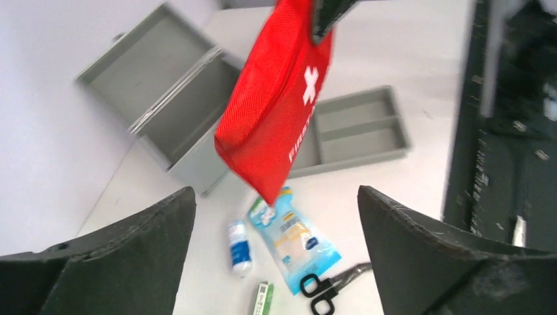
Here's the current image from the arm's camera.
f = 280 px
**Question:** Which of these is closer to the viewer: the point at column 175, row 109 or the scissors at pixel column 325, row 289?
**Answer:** scissors at pixel column 325, row 289

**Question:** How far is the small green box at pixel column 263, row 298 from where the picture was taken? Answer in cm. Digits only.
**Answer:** 42

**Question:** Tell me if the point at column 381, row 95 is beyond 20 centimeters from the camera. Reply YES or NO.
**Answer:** YES

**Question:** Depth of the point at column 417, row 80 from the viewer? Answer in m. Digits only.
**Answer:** 0.55

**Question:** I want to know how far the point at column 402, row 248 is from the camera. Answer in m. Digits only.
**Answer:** 0.10

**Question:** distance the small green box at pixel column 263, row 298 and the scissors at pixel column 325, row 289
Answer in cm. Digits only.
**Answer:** 9

